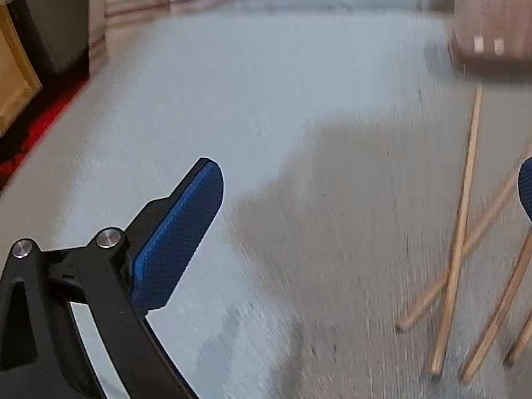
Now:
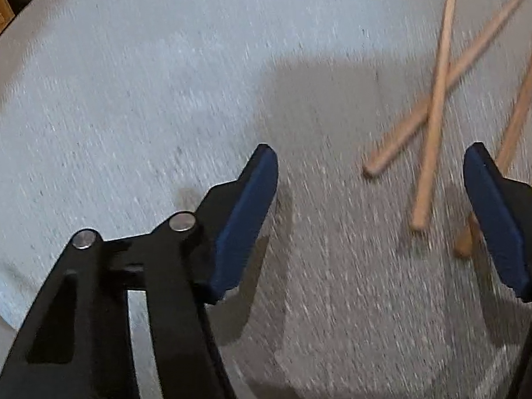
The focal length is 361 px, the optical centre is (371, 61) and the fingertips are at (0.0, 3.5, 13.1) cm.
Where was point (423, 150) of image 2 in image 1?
[442, 309]
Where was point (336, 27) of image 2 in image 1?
[372, 193]
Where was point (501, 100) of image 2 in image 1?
[505, 262]
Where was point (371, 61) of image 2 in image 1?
[402, 229]
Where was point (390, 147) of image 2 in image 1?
[417, 308]
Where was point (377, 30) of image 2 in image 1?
[406, 198]
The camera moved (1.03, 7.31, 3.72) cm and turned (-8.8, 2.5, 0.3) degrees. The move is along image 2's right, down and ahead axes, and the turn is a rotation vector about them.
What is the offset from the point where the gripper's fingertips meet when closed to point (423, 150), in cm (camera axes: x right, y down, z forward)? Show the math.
In image 1: (442, 309)
Lens distortion: too large to triangulate
Depth: about 14.7 cm
Right of the camera = (x - centre x) * depth / focal length = (423 - 371) * 14.7 / 361 = 2.1 cm
Down from the camera = (y - centre y) * depth / focal length = (150 - 61) * 14.7 / 361 = 3.6 cm
Offset = (right, down, depth) - fingertips = (2.1, 3.6, 14.7) - (0.0, 3.5, 13.1) = (2.1, 0.1, 1.6) cm
If I closed now, would that point be between the fingertips? maybe
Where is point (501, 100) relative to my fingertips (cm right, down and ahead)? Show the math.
In image 1: (505, 262)
Lens distortion: too large to triangulate
Depth: about 16.5 cm
Right of the camera: about 6.3 cm
Down from the camera: about 1.9 cm
Offset = (right, down, depth) - fingertips = (6.3, 1.9, 16.5) - (0.0, 3.5, 13.1) = (6.3, -1.6, 3.4) cm
If I closed now, would that point be between the fingertips? no
